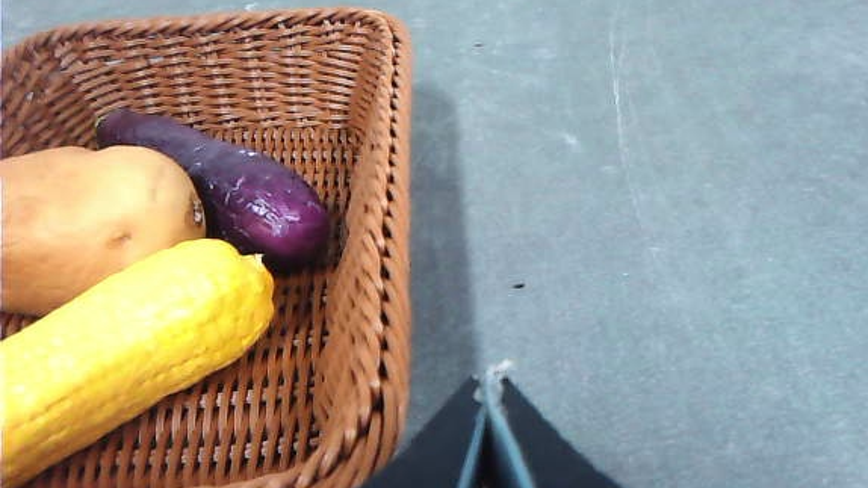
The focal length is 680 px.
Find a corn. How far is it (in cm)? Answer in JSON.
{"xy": [123, 354], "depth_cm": 20.4}
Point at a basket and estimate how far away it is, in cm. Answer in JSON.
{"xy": [362, 200], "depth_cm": 25.6}
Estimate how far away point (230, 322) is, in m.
0.225
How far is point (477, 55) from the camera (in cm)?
45.8
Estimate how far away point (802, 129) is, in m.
0.386
